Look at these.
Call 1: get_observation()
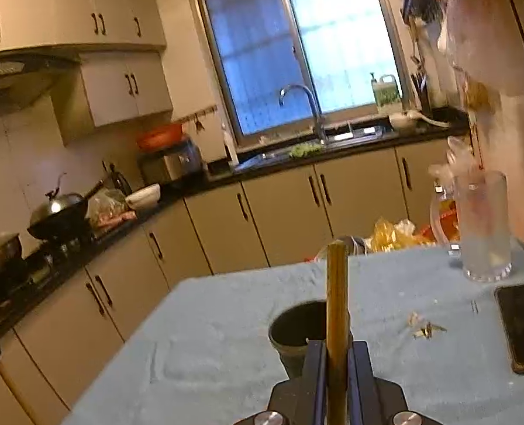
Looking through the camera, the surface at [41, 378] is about 91 centimetres away.
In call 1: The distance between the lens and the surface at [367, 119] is 195 centimetres.
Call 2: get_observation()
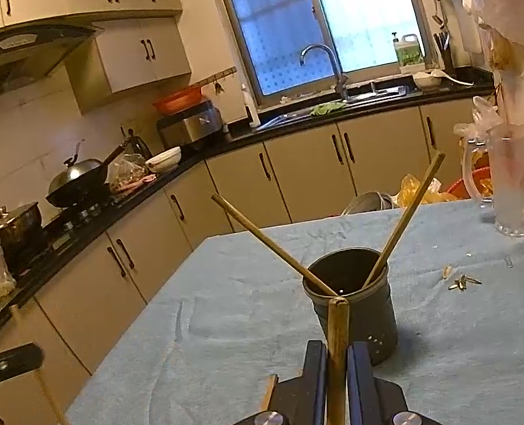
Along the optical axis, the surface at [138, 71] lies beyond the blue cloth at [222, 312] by 130 centimetres.
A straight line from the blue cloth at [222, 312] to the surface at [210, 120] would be 145 centimetres long.
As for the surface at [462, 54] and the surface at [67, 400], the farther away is the surface at [462, 54].
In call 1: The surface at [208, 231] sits 187 centimetres from the camera.
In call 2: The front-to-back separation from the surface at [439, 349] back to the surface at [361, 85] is 162 centimetres.
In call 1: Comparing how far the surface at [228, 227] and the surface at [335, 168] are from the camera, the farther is the surface at [228, 227].
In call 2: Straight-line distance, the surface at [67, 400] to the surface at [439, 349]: 113 centimetres.
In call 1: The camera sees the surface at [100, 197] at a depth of 167 centimetres.
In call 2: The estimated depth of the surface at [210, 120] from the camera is 181 centimetres.
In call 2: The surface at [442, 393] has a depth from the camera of 26 centimetres.
